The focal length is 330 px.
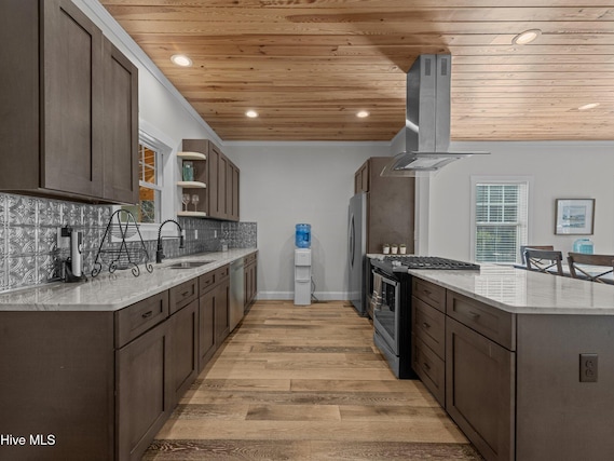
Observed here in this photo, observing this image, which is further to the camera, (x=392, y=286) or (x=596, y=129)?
(x=596, y=129)

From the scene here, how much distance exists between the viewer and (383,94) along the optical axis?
11.7 ft

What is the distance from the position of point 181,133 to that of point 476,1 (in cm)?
297

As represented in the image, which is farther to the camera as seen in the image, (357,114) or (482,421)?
(357,114)

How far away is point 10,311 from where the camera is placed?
4.48 ft

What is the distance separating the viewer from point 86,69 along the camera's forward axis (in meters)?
1.65

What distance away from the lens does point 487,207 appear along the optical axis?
544 centimetres

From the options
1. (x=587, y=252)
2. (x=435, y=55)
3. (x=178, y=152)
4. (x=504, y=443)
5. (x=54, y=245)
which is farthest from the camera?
(x=587, y=252)

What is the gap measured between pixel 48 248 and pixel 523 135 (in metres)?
5.94

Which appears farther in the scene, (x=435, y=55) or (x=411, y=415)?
(x=435, y=55)

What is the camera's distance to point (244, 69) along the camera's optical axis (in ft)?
9.82

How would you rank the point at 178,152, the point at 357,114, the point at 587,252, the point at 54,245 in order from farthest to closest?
the point at 587,252 > the point at 357,114 > the point at 178,152 > the point at 54,245

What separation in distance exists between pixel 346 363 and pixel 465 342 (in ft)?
4.41

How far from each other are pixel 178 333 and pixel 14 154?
127 centimetres

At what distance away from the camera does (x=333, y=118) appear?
14.3ft

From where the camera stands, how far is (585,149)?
538cm

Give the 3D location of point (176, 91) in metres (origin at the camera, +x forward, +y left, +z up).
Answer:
(3.45, 1.36, 1.44)

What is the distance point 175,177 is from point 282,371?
224 centimetres

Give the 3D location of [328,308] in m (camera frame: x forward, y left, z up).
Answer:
(5.00, -0.32, -1.16)

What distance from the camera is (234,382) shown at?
2572 mm

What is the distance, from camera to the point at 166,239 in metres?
3.33

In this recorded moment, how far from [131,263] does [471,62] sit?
3249 mm

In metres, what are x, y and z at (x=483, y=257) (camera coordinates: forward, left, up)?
(5.45, -2.86, -0.44)
